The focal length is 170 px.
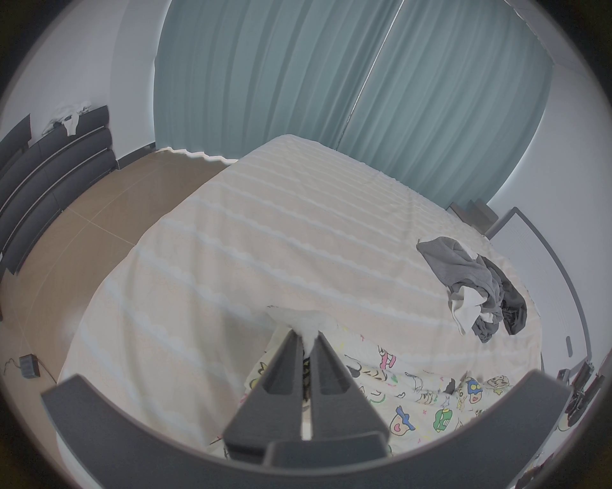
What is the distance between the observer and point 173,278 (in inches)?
7.34

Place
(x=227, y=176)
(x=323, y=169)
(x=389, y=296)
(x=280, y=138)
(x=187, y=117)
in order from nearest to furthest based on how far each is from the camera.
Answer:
(x=389, y=296) → (x=227, y=176) → (x=323, y=169) → (x=280, y=138) → (x=187, y=117)

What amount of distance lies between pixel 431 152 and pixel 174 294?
5.344ft

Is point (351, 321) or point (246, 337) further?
point (351, 321)

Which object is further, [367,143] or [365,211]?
[367,143]

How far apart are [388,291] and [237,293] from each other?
0.265m

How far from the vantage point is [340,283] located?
27.1 cm

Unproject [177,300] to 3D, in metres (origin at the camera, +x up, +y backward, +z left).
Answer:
(-0.071, -0.170, 0.162)

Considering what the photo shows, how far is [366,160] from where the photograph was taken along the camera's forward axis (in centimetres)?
114.7

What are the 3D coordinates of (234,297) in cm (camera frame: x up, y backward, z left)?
(-6.9, -20.2, 9.3)

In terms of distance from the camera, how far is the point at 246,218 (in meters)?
0.305

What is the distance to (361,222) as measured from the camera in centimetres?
42.3

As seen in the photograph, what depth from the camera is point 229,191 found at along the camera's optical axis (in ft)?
1.132

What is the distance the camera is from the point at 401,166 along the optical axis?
112.6 cm

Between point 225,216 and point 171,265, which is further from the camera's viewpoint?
point 225,216

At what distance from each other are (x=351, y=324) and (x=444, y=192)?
1684 millimetres

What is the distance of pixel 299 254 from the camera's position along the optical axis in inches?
11.28

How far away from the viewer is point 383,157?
43.72 inches

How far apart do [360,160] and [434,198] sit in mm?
822

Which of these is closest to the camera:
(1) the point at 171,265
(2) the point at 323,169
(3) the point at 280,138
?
(1) the point at 171,265

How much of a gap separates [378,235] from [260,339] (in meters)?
0.364

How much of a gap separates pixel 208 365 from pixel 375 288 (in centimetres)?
28.2

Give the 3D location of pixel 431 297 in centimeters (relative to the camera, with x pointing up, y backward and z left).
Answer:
(-12.3, -31.7, -29.1)
